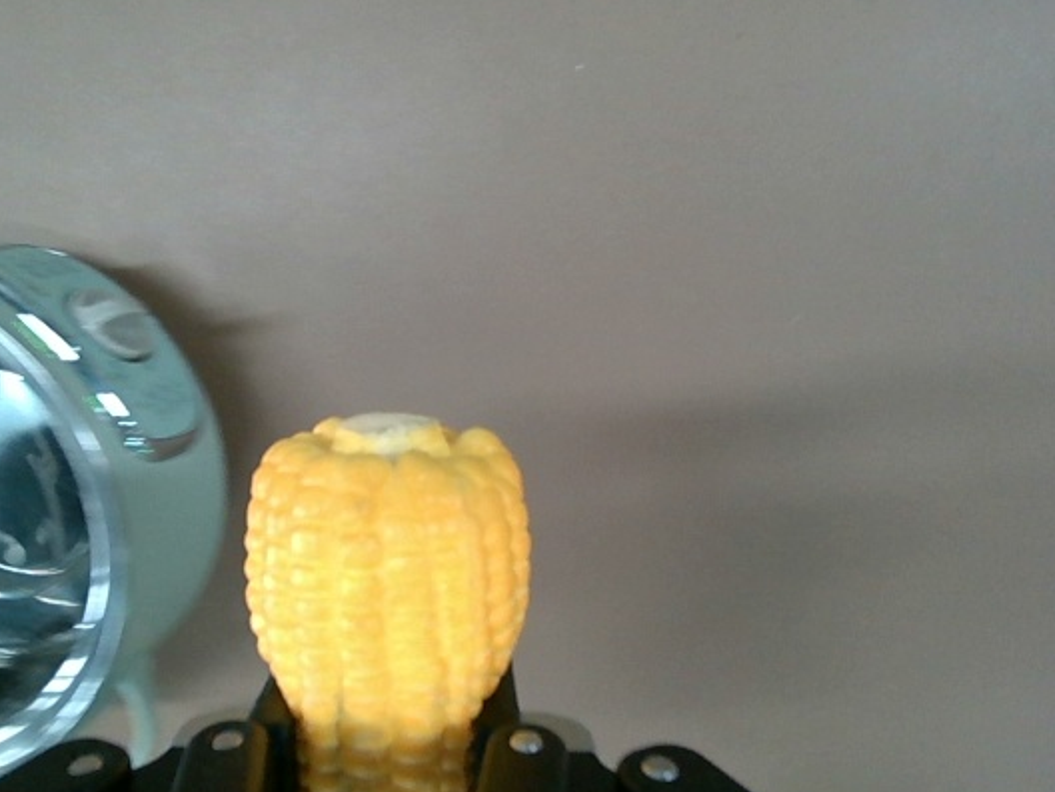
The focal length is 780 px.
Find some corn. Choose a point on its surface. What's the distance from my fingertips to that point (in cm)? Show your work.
Where the fingertips would meet: at (401, 682), depth ~ 16.4 cm
Corn: at (388, 519), depth ~ 12.0 cm
Ahead = object depth - fingertip depth = 12.0 - 16.4 = -4.4 cm
Right of the fingertips ~ 0.1 cm
Down from the fingertips ~ -4.2 cm
Total distance = sqrt(ahead**2 + right**2 + down**2) = sqrt((-4.4)**2 + 0.1**2 + (-4.2)**2) = 6.1 cm
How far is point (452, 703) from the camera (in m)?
0.123
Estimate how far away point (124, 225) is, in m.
0.418
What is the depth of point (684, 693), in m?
0.457
